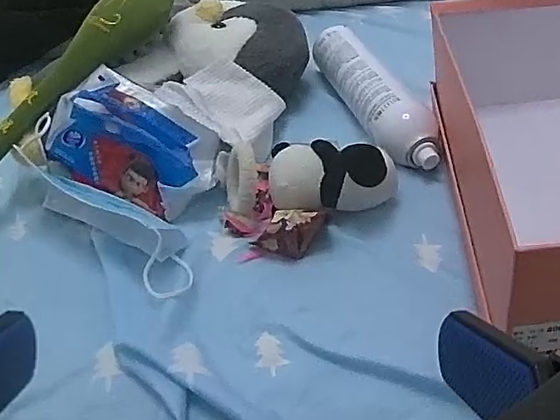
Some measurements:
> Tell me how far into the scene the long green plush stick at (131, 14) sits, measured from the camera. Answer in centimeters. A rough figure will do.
60
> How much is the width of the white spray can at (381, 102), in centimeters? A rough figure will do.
5
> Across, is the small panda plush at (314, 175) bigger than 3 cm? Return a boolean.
True
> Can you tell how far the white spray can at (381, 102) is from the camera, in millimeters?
558
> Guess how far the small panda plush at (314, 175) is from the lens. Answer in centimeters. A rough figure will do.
50
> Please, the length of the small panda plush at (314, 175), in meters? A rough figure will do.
0.10
